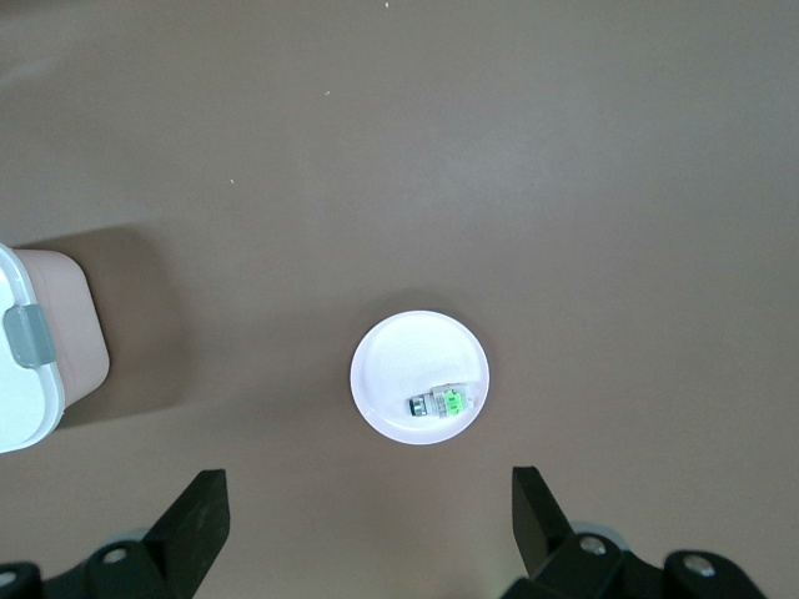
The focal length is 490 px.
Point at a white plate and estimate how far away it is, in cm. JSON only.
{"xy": [415, 352], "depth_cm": 64.9}
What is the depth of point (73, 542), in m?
0.70
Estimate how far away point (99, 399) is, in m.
0.67
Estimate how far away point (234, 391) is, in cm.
66.6
